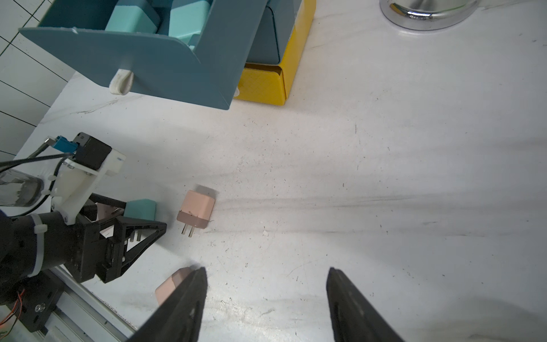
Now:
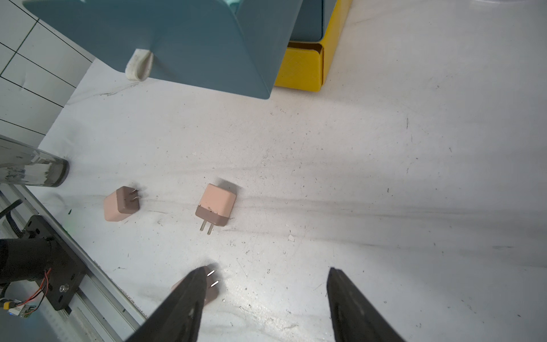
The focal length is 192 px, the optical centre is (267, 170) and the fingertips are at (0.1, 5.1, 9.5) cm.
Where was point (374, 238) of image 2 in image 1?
[334, 226]
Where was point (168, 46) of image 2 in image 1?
[145, 68]
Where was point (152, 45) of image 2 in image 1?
[133, 67]
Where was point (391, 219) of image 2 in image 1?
[347, 208]
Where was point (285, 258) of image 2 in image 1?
[260, 251]
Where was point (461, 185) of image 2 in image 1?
[398, 176]
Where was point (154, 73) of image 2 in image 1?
[134, 88]
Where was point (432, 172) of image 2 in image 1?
[376, 167]
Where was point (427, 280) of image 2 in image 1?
[377, 256]
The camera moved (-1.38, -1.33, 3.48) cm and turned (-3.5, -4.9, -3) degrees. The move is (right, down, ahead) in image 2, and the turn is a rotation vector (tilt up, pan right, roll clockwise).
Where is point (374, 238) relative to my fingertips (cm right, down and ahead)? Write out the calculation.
In image 1: (334, 226)
Lens distortion: small
Corrected for the turn = (334, 226) rotated by (3.5, 4.9, 3) degrees = (349, 219)
Shift in x = 349 - 374 = -25 px
Pixels from centre = 349 - 267 = 82 px
Depth = (focal length × move right - pixels from centre × move ahead) / shift = (192 × (-1.38) - 82 × 3.48) / (-25) = (-264.96 - 285.36) / (-25) = -550.32 / (-25) = 22.0 cm
Right of the camera ≈ 12.3 cm
Down from the camera ≈ 7.2 cm
Offset = (right, down, depth) - fingertips = (12.3, 7.2, 22.0) - (0.1, 5.1, 9.5) = (12.2, 2.1, 12.5) cm
Between the fingers? no
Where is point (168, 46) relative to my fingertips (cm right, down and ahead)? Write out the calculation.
In image 1: (145, 68)
Lens distortion: small
Corrected for the turn = (145, 68) rotated by (3.5, 4.9, 3) degrees = (169, 52)
Shift in y = 52 - 46 = 6 px, too small to triangulate
Estimated depth ≈ 12.5 cm
Right of the camera ≈ -6.5 cm
Down from the camera ≈ -7.6 cm
Offset = (right, down, depth) - fingertips = (-6.5, -7.6, 12.5) - (0.1, 5.1, 9.5) = (-6.6, -12.7, 3.0) cm
Between the fingers? no
